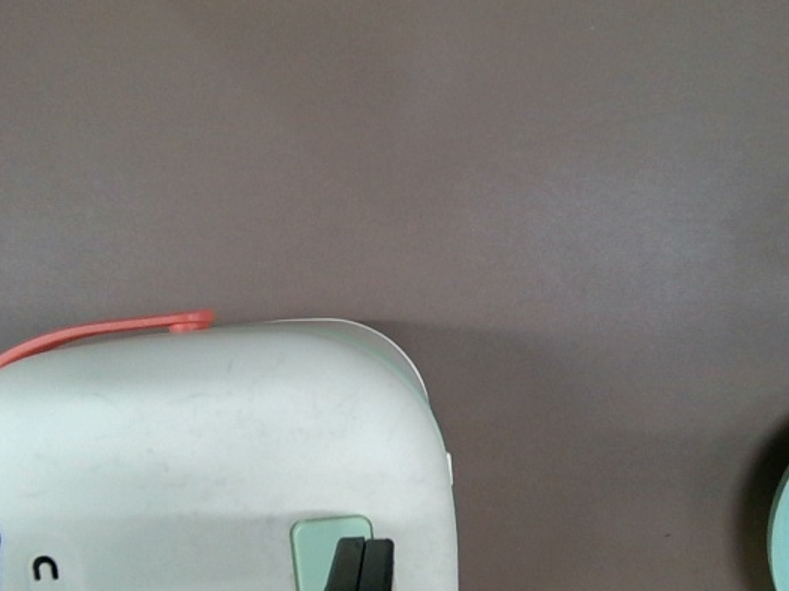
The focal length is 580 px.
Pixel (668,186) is zero centimetres above the table.
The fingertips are twenty-one centimetres off the table.
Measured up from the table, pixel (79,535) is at eighteen centimetres.
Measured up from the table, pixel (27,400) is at seventeen centimetres.
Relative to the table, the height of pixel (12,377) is seventeen centimetres.
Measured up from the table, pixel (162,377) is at seventeen centimetres.
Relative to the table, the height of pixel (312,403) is eighteen centimetres.
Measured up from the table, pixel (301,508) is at eighteen centimetres.
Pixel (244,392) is eighteen centimetres above the table.
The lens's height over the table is thirty-six centimetres.
